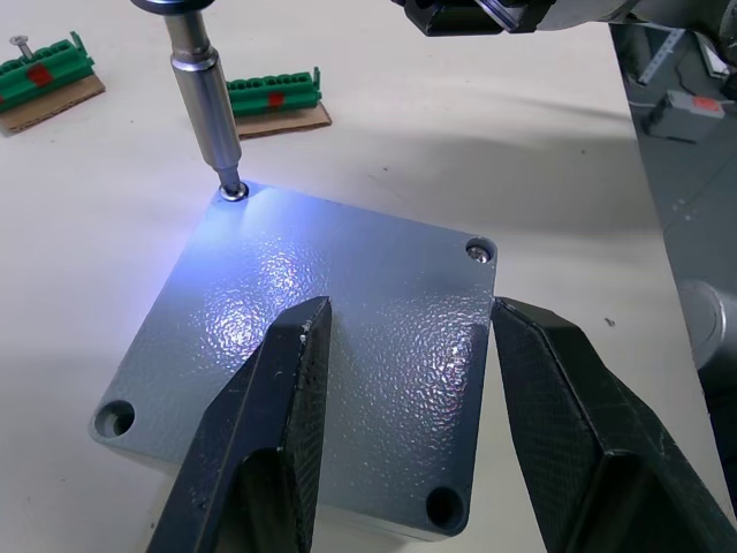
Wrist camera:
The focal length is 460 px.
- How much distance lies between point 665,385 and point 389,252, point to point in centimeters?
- approx. 11.2 cm
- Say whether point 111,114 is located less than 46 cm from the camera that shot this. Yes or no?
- yes
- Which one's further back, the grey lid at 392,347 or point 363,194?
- point 363,194
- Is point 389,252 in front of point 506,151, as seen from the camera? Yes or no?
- yes
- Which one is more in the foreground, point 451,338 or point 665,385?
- point 451,338
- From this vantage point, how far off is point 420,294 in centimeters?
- approx. 11.2 cm
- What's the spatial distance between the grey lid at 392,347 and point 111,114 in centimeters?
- approx. 17.0 cm
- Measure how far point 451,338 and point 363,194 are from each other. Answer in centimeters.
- approx. 9.4 cm
